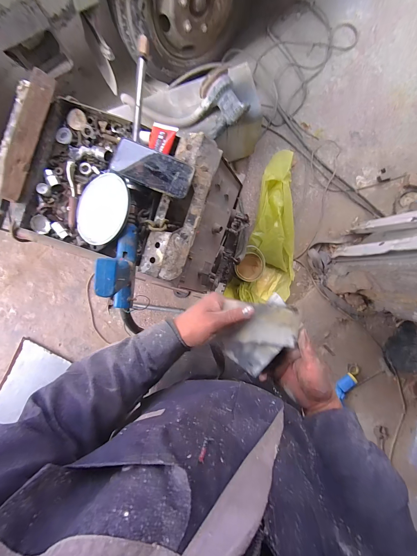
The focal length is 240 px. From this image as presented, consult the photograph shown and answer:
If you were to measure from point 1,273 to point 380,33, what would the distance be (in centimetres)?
265.0

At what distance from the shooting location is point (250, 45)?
1.379 meters

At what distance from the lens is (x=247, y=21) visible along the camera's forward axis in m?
1.364

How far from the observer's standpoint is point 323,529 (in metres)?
0.195

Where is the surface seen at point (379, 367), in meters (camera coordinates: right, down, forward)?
(0.985, 0.516, 1.399)

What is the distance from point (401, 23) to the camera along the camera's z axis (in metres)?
1.385

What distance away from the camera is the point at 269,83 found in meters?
1.386

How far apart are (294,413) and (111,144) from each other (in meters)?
0.653

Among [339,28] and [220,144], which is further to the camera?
[339,28]

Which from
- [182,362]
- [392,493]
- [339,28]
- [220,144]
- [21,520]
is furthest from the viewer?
[339,28]

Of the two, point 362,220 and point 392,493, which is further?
point 362,220

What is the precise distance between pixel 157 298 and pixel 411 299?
48.42 inches

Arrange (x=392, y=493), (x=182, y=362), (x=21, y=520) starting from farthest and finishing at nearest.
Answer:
(x=182, y=362) > (x=392, y=493) > (x=21, y=520)

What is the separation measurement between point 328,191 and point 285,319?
1.281m

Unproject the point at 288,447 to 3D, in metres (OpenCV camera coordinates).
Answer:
(0.095, 0.199, 0.286)

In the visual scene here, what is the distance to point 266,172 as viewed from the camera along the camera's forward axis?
4.362ft

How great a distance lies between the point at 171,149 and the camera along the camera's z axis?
0.530 metres

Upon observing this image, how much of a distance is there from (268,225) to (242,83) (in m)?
0.641

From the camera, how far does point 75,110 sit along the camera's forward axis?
54.9 centimetres

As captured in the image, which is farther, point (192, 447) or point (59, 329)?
point (59, 329)

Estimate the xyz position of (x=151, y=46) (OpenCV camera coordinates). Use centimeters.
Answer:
(-26.4, -107.8, 113.0)

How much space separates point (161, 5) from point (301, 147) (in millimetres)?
905

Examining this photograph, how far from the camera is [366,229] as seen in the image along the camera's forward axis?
51.05 inches
